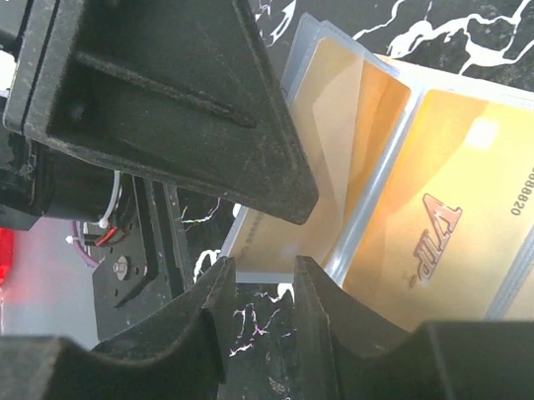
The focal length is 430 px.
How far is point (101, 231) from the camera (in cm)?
39.1
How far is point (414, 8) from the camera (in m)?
0.18
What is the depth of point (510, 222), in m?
0.13
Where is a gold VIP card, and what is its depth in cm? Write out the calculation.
Position in the image: (488, 152)
Endpoints: (387, 180), (525, 239)
Size in the image = √((525 - 387)² + (239 - 180)²) = 150 px
Physical size ≈ 5.2 cm
Distance from the camera = focal length × physical size / size in the image = 430 × 5.2 / 150 = 14.9 cm
